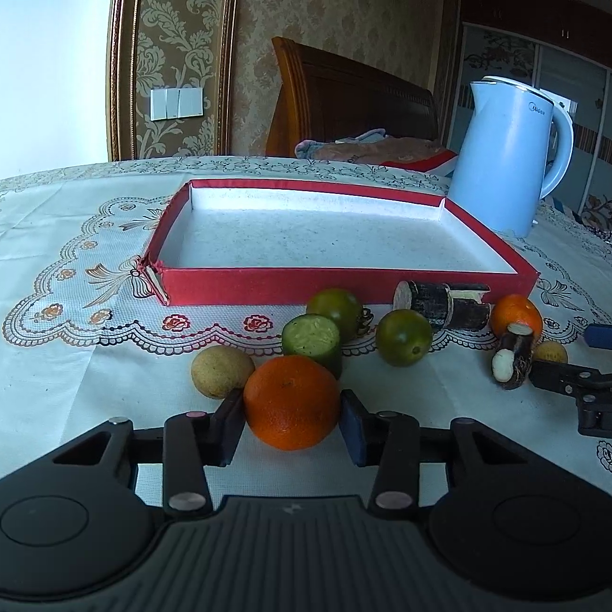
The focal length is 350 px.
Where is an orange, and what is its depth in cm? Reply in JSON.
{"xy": [291, 398], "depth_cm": 13.2}
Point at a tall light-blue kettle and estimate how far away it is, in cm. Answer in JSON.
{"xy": [500, 183], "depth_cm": 42.1}
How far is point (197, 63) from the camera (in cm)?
80.9
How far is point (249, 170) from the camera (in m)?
0.530
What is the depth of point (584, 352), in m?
0.232
